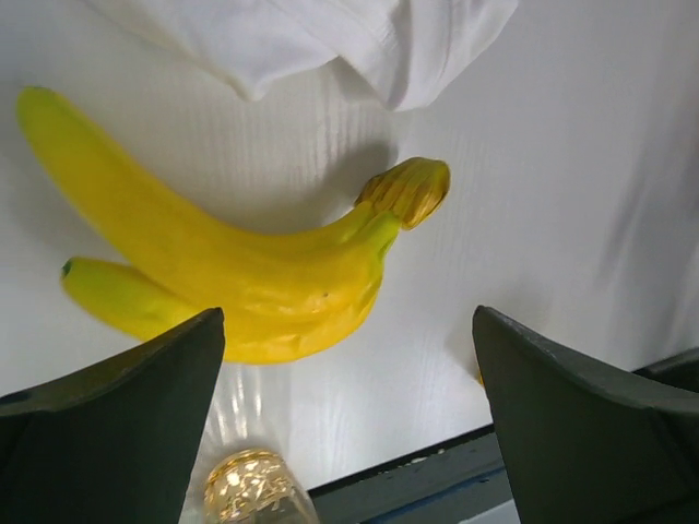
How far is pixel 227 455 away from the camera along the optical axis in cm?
29.7

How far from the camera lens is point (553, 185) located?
32.6 cm

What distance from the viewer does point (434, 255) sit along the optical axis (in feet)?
0.996

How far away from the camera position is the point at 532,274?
1.170 ft

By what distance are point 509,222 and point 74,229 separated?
10.98 inches

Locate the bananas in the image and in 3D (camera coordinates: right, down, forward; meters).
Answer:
[251,277], at (-0.042, 0.005, 0.178)

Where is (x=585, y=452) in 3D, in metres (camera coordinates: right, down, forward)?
(0.043, 0.034, 0.078)

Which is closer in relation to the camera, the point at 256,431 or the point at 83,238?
the point at 83,238

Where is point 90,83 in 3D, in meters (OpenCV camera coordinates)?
(-0.115, -0.080, 0.184)

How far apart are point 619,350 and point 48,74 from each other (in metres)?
0.542

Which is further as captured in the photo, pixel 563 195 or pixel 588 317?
pixel 588 317

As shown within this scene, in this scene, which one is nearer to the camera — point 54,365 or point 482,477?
point 54,365

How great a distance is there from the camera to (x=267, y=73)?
0.553 feet

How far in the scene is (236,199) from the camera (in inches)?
9.07

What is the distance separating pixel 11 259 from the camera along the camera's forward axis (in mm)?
198

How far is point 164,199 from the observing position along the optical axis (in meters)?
0.161

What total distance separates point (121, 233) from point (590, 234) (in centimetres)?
36.1

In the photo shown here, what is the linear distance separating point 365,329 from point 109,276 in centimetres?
17.3
